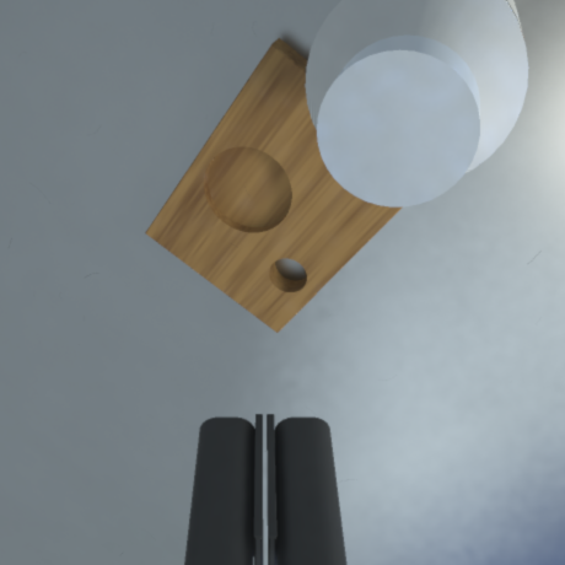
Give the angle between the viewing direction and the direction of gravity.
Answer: 35°
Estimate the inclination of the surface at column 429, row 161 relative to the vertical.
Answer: 90°
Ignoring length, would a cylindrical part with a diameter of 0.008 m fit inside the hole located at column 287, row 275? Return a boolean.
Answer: true
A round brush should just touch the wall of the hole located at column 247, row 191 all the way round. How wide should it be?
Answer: 0.036 m
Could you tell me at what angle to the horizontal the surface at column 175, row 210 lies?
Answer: 0°
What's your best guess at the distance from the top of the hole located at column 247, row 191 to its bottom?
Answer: 0.005 m
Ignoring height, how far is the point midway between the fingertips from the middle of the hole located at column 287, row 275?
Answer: 0.041 m
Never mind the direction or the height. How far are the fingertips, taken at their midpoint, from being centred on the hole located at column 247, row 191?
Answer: 0.040 m
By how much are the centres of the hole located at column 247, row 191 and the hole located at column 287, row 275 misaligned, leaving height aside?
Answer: 0.039 m
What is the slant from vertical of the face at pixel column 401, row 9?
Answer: 29°
